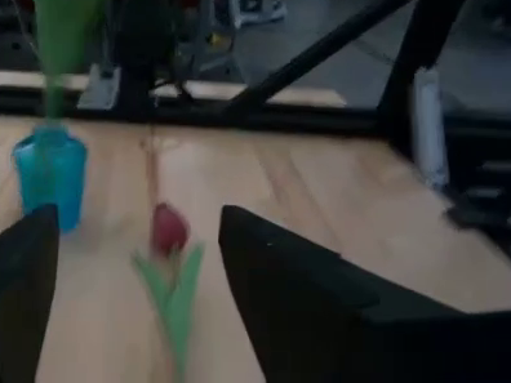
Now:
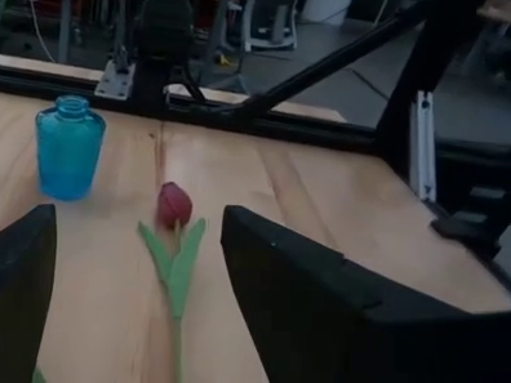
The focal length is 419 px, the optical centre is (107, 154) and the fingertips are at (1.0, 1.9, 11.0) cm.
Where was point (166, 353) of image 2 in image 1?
out of view
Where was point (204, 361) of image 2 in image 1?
out of view
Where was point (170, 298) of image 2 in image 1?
[171, 337]
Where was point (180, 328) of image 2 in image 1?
[183, 372]
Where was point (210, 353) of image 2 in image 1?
out of view
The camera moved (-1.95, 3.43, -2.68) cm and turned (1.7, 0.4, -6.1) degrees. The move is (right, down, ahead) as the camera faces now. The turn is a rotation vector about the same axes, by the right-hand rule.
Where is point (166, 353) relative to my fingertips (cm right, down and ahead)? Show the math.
In image 1: out of view, so can't triangulate
Depth by eye: about 28.6 cm
Right of the camera = (x - centre x) * depth / focal length = (166 - 107) * 28.6 / 419 = 4.0 cm
Down from the camera = (y - centre y) * depth / focal length = (353 - 154) * 28.6 / 419 = 13.6 cm
Offset = (right, down, depth) - fingertips = (4.0, 13.6, 28.6) - (1.0, 1.9, 11.0) = (3.0, 11.7, 17.6) cm
Between the fingers? no
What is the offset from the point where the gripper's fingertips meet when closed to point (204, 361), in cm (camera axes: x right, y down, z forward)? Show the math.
In image 1: out of view, so can't triangulate
Depth by eye: about 28.4 cm
Right of the camera: about 6.6 cm
Down from the camera: about 14.2 cm
Offset = (right, down, depth) - fingertips = (6.6, 14.2, 28.4) - (1.0, 1.9, 11.0) = (5.6, 12.3, 17.4) cm
Between the fingers? no
